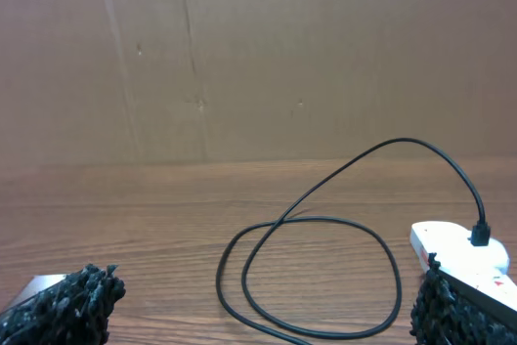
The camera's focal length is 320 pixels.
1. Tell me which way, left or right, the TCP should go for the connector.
right
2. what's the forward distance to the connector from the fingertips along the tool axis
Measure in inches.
approximately 6.4 inches
